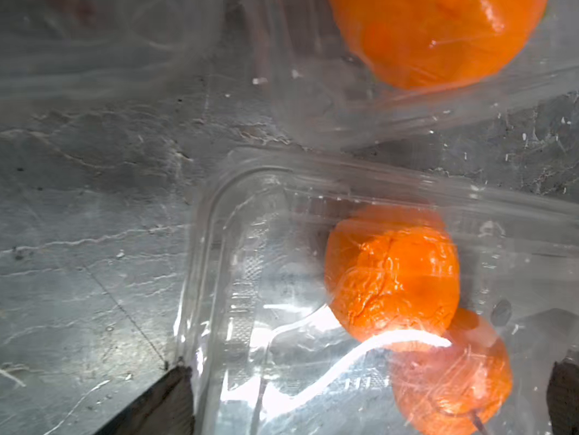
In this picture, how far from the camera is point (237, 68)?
Approximately 14 centimetres.

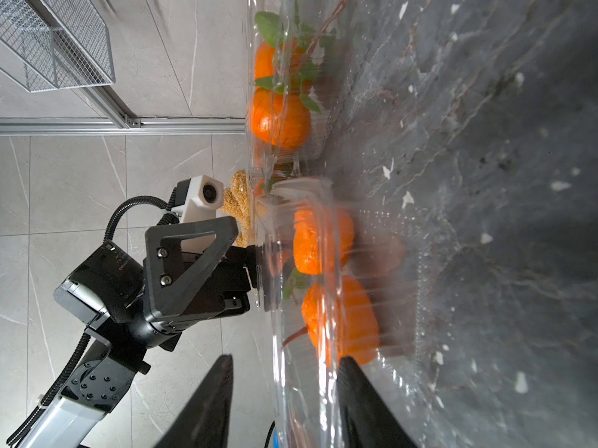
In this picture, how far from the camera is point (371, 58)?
Approximately 16 centimetres.

